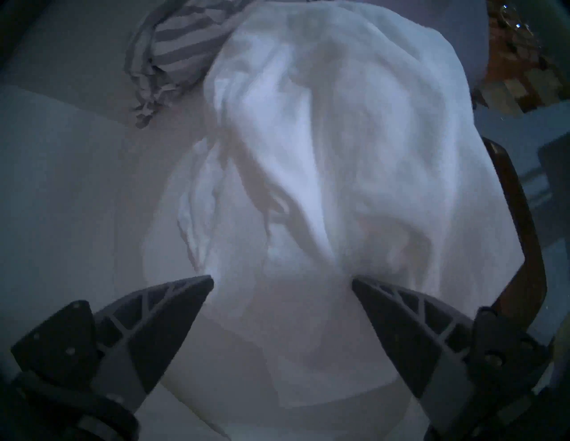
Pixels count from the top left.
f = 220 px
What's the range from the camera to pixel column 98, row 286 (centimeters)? 35.7
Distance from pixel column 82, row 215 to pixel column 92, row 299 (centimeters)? 16.7
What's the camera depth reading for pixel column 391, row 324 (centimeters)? 7.7
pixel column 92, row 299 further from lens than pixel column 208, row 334 yep
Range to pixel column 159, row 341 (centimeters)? 7.1
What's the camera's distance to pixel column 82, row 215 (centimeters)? 37.4
